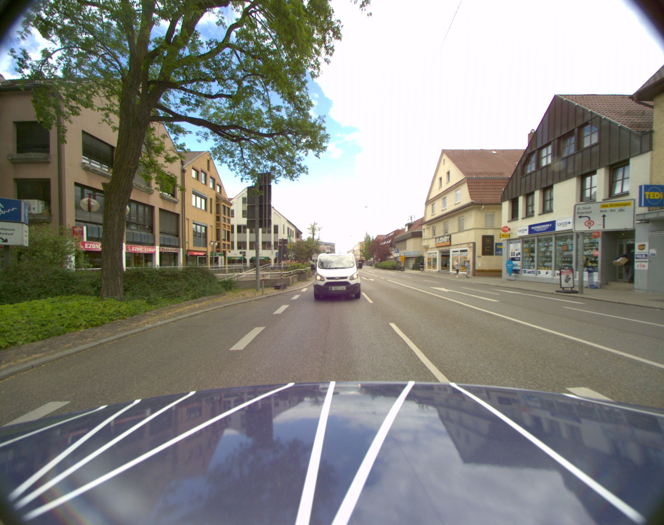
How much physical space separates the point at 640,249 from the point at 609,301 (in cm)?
366

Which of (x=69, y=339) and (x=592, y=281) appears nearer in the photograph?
(x=69, y=339)

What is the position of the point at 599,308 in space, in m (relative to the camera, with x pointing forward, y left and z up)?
(8.21, -9.38, -1.53)

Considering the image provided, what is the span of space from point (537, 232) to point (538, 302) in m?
9.32

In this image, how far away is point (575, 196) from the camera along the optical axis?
13.3 metres

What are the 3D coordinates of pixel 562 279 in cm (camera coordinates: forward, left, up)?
(1083, -1067, -66)

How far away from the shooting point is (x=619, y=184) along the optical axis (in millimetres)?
11699

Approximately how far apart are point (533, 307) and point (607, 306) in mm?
3381

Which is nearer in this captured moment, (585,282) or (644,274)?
(644,274)

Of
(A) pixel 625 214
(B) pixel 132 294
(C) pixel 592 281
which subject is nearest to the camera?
(B) pixel 132 294

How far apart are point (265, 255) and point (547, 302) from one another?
4540cm

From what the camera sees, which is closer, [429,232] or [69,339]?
[69,339]

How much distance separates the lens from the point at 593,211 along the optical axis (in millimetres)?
10005

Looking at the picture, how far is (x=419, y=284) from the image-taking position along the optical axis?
1626 centimetres

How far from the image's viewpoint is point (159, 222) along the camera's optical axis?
68.2 ft

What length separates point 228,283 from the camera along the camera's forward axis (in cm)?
1242

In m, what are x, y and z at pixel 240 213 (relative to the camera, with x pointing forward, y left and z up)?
(47.93, 18.98, 10.65)

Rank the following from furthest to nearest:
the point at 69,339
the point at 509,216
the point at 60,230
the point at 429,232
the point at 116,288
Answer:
the point at 429,232 → the point at 509,216 → the point at 60,230 → the point at 116,288 → the point at 69,339

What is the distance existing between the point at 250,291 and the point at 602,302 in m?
15.8

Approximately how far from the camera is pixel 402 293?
39.3ft

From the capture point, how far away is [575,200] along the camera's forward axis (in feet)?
43.6

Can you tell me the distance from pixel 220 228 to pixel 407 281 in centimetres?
2437

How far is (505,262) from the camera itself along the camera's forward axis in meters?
18.7
